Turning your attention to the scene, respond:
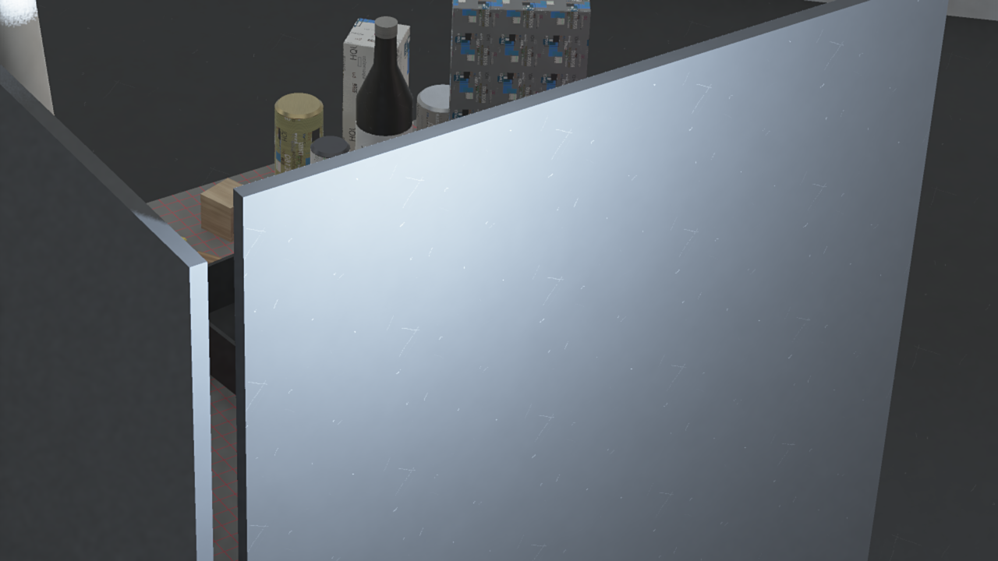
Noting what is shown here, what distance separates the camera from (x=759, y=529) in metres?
3.617

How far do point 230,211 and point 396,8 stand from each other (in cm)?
242.9

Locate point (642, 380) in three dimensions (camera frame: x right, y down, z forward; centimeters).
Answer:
(16.8, 11.7, 333.9)

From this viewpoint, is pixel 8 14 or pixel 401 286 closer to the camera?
pixel 401 286

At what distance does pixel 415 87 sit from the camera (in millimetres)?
5879

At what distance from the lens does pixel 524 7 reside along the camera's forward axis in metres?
3.715

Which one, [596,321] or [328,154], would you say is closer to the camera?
[596,321]

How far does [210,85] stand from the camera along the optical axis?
19.205ft

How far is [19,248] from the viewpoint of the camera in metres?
3.228

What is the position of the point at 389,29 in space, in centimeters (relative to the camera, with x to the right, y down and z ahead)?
(-14.2, -32.7, 370.6)

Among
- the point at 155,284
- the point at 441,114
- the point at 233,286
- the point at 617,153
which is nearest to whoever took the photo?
the point at 155,284

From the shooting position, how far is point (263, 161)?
5.614 meters

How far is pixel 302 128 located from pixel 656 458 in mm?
763

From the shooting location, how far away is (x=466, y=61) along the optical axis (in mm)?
3750

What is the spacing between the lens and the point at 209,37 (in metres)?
6.022

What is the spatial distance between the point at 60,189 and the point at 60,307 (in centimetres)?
16.4

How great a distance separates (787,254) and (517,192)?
0.455 metres
